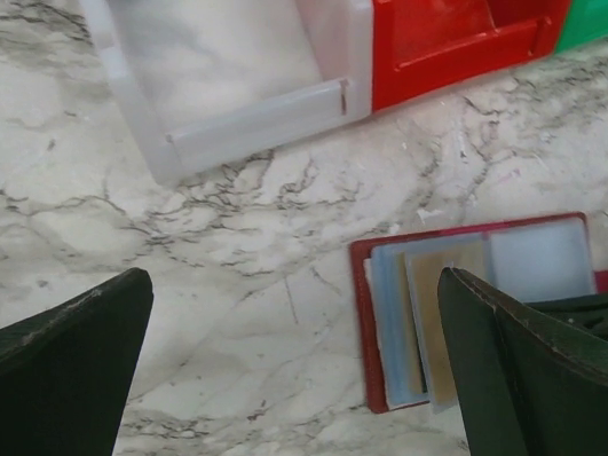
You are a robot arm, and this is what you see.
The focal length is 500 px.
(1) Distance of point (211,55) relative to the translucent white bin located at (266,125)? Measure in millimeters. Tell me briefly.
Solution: Going straight from the translucent white bin located at (266,125) to point (211,55) covers 65 millimeters.
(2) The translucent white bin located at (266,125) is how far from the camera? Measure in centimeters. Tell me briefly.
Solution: The distance from the camera to the translucent white bin located at (266,125) is 25.2 centimeters.
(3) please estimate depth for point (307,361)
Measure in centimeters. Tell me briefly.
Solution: Point (307,361) appears at a camera distance of 29.4 centimeters.
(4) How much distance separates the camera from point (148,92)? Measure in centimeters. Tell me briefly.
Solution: The estimated depth of point (148,92) from the camera is 27.8 centimeters.
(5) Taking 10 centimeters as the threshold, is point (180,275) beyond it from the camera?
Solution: Yep.
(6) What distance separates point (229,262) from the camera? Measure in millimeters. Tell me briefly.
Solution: Along the camera's viewing axis, point (229,262) is 287 millimeters out.
